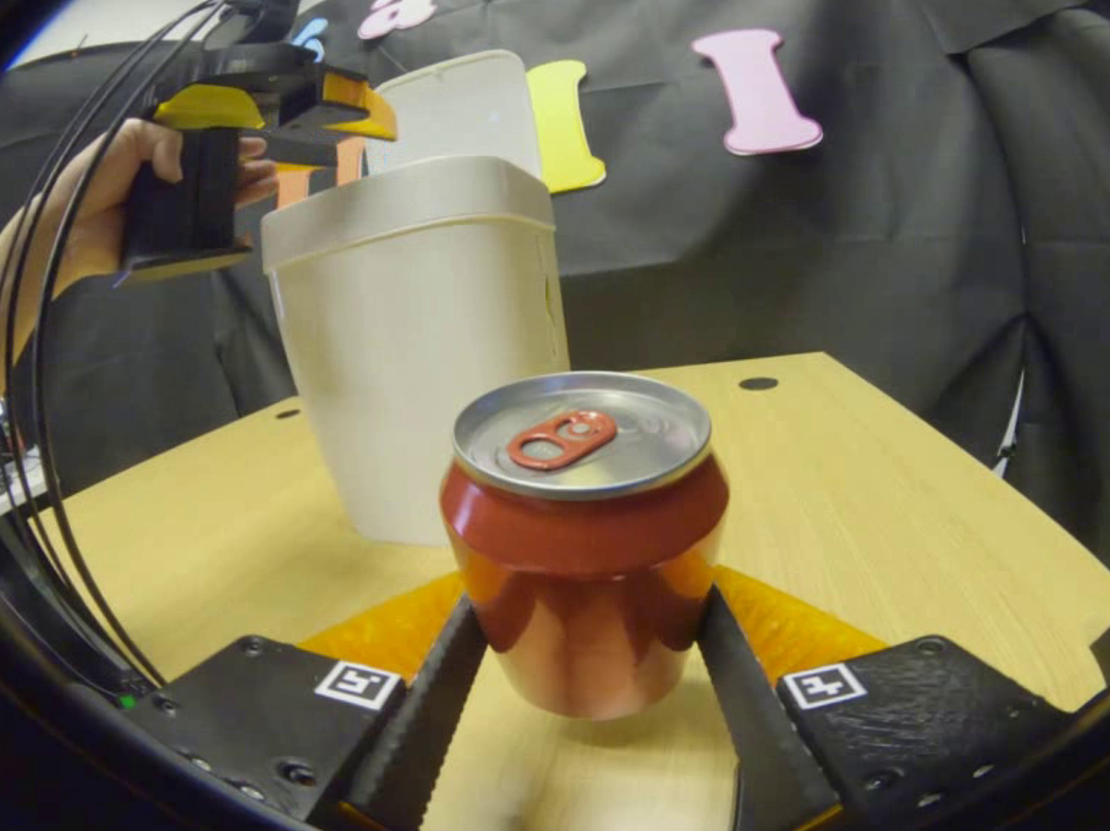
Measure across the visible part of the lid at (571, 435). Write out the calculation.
Real size ≈ 5.4 cm
Edges: (453, 435), (709, 435)
Apparent size = 709 - 453 = 256 px
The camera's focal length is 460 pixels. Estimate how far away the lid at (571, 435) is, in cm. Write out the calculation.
Distance from the camera = focal length × real size / apparent size = 460 × 5.4 / 256 = 9.7 cm
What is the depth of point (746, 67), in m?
0.587
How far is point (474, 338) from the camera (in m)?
0.279
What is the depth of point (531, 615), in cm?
8.5
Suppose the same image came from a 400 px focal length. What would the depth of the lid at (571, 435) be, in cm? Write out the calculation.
Distance from the camera = focal length × real size / apparent size = 400 × 5.4 / 256 = 8.4 cm
